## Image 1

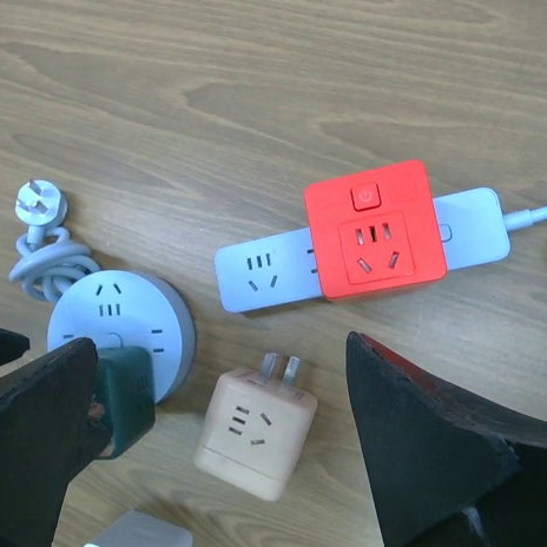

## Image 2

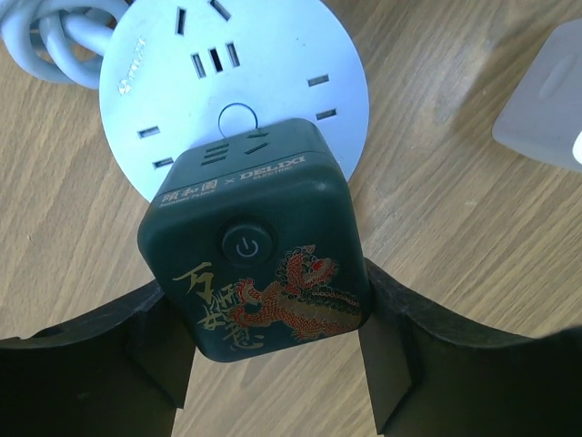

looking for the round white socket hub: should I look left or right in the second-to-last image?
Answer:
Left.
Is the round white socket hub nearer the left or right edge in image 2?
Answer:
Left.
